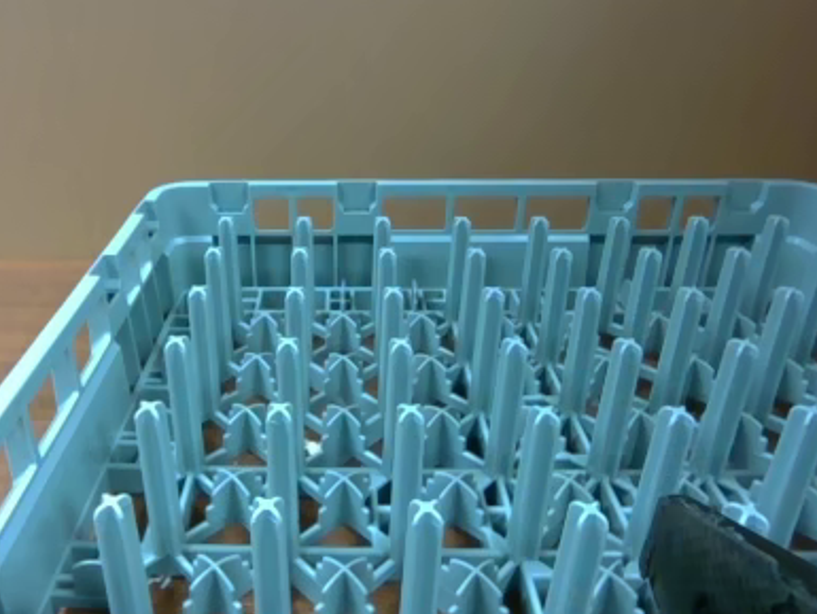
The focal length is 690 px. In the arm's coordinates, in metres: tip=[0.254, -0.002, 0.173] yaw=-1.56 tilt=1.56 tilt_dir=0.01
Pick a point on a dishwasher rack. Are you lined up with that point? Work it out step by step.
Dishwasher rack: at (497, 428)
Going straight down, the gripper lands: below the picture
Gap right in the picture: about 0.088 m
Gap up in the picture: about 0.213 m
Picture right, in the arm's axes = (cos(yaw), sin(yaw)) = (cos(-1.56), sin(-1.56)) = (0.011, -1.000)
Picture up, in the arm's axes = (-sin(yaw), cos(yaw)) = (1.000, 0.011)
Move = gap right * picture right + gap up * picture up = 0.088 * (0.011, -1.000) + 0.213 * (1.000, 0.011) = (0.214, -0.086) m
New position = tip + move = (0.254, -0.002) + (0.214, -0.086) = (0.468, -0.088) m
Distance to move = sqrt(0.214^2 + (-0.086)^2) = 0.231 m
Lined up (within 0.02 m)? 0.231 >= 0.02, so no
